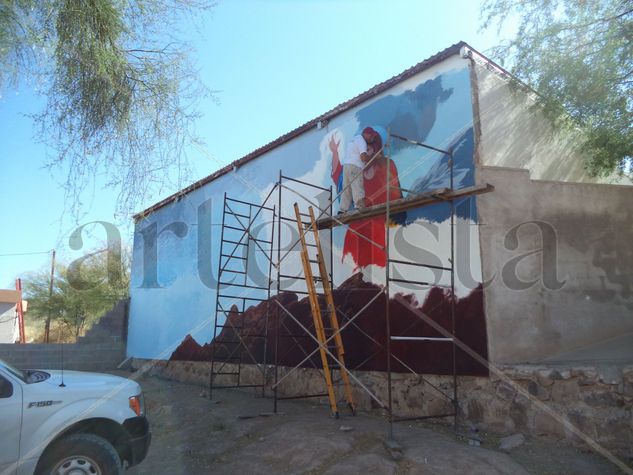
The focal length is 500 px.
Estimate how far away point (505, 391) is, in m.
6.500
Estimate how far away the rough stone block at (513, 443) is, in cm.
600.8
